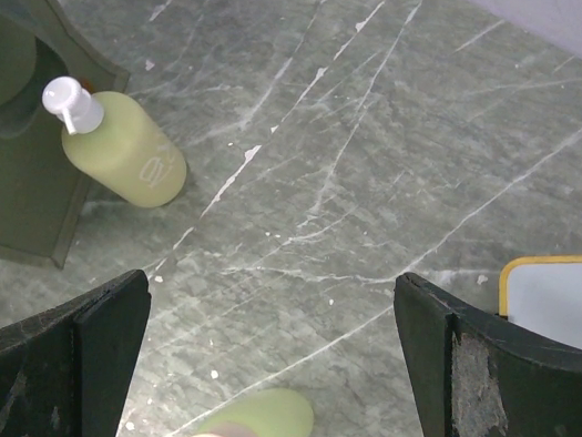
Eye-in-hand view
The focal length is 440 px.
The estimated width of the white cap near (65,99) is 3 cm.
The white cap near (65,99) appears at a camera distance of 32 cm.
